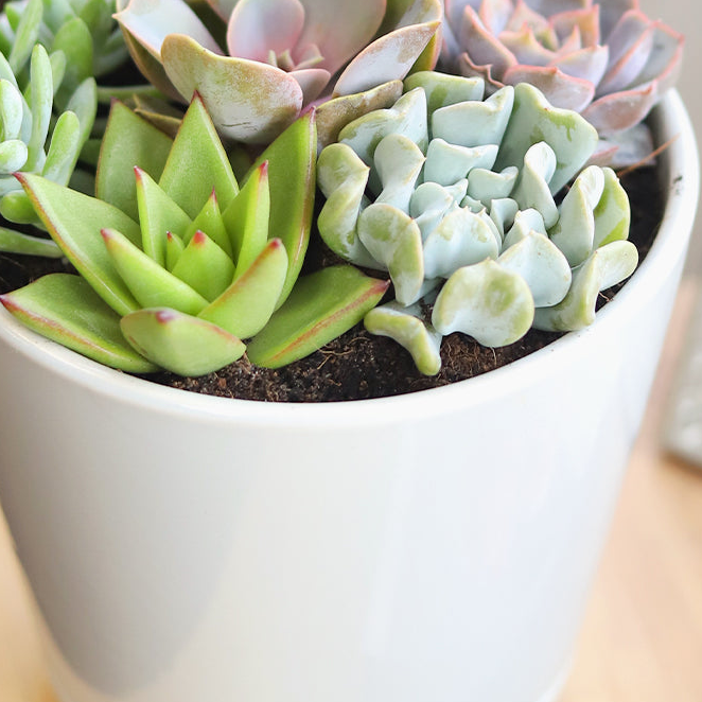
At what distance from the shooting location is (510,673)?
454mm

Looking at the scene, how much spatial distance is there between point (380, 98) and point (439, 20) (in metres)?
0.03

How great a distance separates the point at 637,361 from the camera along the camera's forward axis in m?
0.40

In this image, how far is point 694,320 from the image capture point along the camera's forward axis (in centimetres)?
61

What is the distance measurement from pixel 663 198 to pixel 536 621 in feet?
0.46

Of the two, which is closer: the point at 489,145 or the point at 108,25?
the point at 489,145

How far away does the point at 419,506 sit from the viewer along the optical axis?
366mm

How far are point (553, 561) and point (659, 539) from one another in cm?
20

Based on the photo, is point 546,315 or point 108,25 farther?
point 108,25

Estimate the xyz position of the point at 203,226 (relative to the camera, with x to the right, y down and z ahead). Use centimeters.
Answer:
(-4, -3, 37)

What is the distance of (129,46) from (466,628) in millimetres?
195

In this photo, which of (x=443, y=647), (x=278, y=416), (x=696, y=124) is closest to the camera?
(x=278, y=416)

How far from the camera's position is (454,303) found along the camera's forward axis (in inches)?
13.6

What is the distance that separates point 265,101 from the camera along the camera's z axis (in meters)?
0.38

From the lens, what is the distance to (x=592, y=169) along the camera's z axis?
0.37 metres

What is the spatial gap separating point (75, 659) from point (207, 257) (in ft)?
0.57

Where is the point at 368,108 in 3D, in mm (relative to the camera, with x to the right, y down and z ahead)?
(5, -67, 383)

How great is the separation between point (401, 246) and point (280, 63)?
0.08 m

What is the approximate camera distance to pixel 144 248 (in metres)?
0.37

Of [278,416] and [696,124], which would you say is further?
[696,124]

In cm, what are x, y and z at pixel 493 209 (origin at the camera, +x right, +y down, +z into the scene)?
(4, -4, 36)

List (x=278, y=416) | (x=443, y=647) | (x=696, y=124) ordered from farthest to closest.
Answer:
(x=696, y=124)
(x=443, y=647)
(x=278, y=416)

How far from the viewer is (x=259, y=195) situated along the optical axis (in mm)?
350
